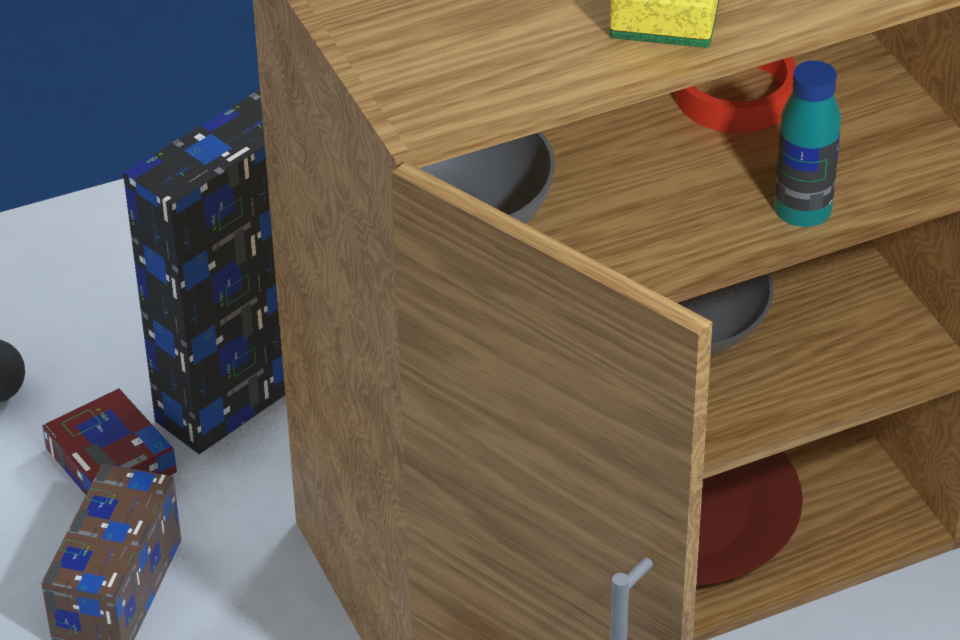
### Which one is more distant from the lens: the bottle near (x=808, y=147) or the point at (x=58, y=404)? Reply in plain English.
The point at (x=58, y=404) is farther.

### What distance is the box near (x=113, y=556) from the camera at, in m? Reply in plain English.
2.2 meters, roughly.

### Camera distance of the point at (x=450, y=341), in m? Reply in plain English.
1.8 meters, roughly.

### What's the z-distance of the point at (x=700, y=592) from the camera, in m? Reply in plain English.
Around 2.3 meters.

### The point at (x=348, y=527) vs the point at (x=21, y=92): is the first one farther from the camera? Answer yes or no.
No.

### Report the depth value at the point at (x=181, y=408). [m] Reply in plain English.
2.4 meters, roughly.

